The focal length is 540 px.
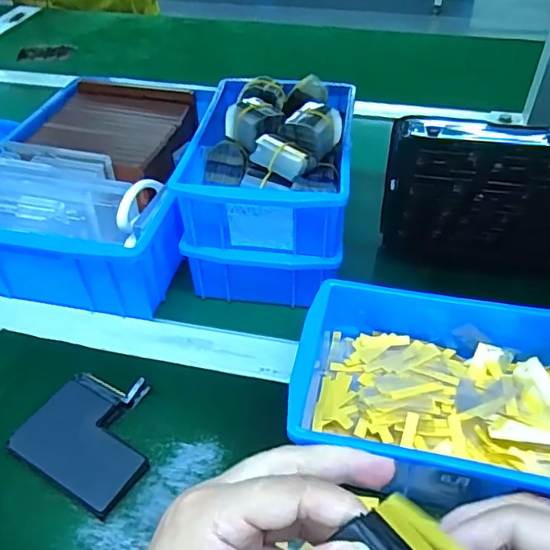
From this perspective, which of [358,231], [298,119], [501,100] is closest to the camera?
[298,119]

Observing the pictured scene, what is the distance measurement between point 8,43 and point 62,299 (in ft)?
2.612

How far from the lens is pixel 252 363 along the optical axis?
0.428 m

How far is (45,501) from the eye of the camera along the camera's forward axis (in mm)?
346

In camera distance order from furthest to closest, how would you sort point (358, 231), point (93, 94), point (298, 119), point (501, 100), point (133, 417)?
point (93, 94), point (501, 100), point (358, 231), point (298, 119), point (133, 417)

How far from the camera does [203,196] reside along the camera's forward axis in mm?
404

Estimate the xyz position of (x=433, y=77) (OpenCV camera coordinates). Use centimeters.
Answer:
(27.0, -33.5, 92.0)

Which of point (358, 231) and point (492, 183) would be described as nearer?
point (492, 183)

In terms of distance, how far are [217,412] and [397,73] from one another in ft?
2.462

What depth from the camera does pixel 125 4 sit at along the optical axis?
1.186 meters

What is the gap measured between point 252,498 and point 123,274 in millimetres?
263

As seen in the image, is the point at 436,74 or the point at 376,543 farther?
the point at 436,74

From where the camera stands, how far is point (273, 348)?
1.461ft

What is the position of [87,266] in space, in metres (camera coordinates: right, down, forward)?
(-0.148, -0.007, 0.429)

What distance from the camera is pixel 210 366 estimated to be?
16.73 inches

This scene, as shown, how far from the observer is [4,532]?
1.097 feet

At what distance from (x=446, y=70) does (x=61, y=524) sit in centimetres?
87.1

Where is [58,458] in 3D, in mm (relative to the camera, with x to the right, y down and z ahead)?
(-140, 119, 350)

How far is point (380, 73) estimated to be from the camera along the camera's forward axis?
3.109ft

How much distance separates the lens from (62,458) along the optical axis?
0.350 m

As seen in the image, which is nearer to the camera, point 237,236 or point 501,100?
point 237,236

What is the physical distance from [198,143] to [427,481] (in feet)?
1.005

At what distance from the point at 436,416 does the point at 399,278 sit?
0.729 ft
